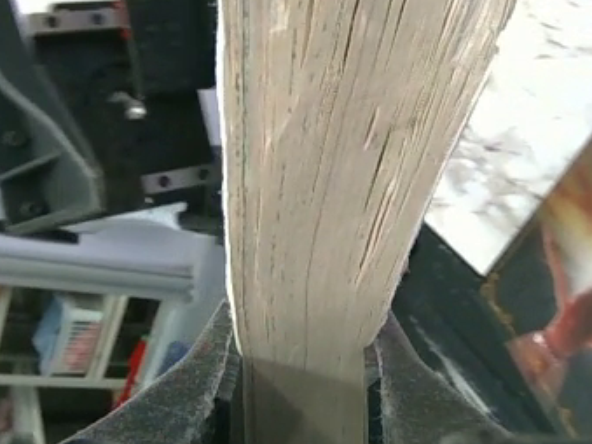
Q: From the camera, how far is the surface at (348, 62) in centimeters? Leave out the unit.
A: 9.1
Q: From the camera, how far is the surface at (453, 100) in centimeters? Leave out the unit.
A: 9.8
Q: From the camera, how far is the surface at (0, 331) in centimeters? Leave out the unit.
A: 240.2
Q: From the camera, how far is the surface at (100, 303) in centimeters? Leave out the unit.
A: 255.3
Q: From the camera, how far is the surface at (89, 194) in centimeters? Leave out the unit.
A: 24.9
